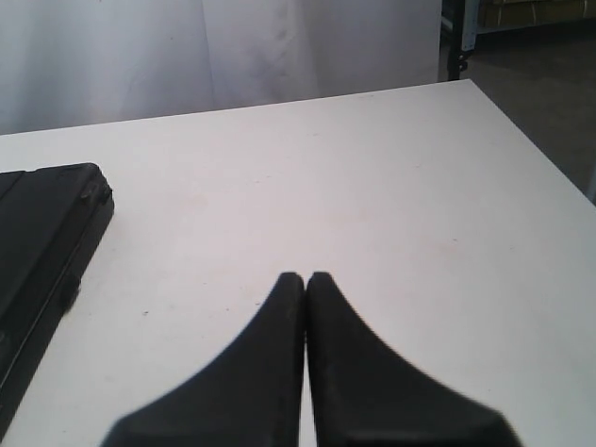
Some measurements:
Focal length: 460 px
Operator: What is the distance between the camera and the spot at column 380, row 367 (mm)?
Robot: Roughly 73 millimeters.
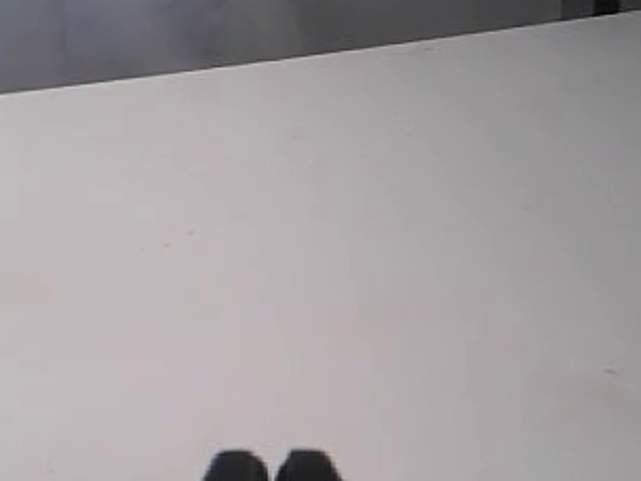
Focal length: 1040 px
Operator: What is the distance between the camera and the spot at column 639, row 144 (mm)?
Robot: Roughly 542 millimeters.
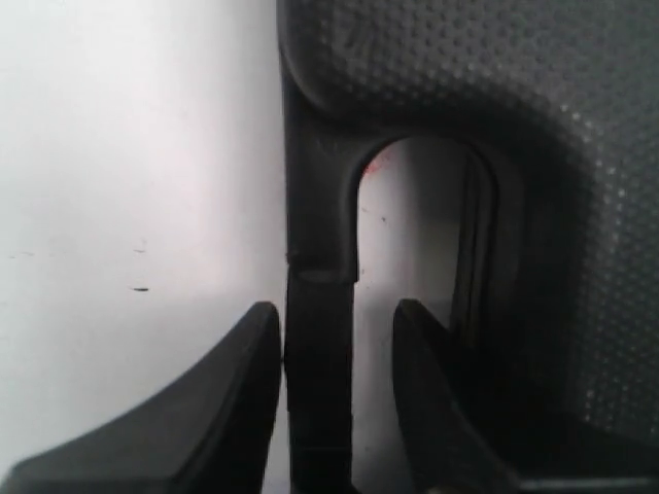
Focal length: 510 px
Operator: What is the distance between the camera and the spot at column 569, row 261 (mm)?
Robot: Roughly 80 millimeters.
